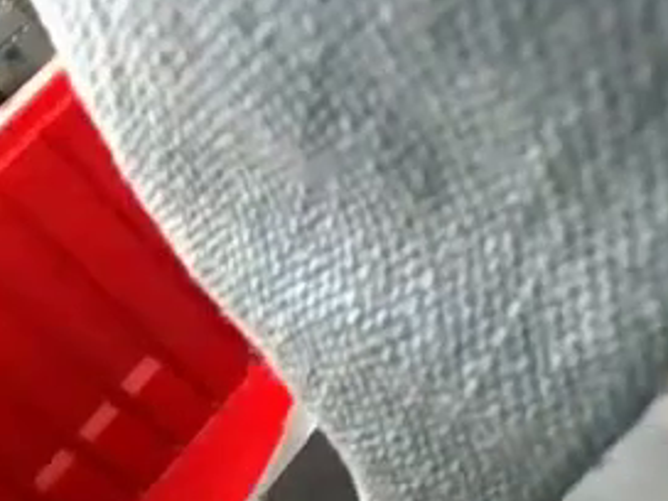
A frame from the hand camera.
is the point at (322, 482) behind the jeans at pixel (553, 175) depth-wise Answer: yes
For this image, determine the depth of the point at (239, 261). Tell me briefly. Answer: That's 2.6 inches.
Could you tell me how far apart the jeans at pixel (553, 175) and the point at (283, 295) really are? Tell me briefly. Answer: My estimate is 0.9 inches.
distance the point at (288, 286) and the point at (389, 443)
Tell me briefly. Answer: About 0.6 inches, straight-line.
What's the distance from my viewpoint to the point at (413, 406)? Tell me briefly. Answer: Somewhere near 2.5 inches.
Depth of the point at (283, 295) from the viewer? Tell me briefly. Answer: Roughly 2.6 inches from the viewpoint.
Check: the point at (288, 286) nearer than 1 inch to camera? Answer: no
